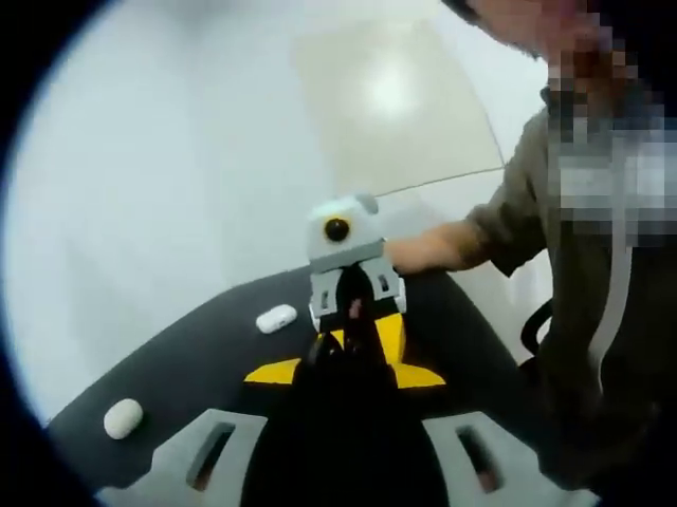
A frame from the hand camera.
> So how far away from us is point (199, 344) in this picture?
Roughly 29.5 cm from the viewpoint.
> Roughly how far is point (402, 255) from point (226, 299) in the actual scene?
They're about 52.1 cm apart.
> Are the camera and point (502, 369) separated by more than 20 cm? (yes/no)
no
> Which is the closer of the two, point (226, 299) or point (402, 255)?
Point (402, 255) sits closer.
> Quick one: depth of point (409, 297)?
Depth: 26.6 cm.
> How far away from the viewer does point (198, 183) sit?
About 69.3 cm from the camera.
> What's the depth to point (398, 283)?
Approximately 19.1 cm.
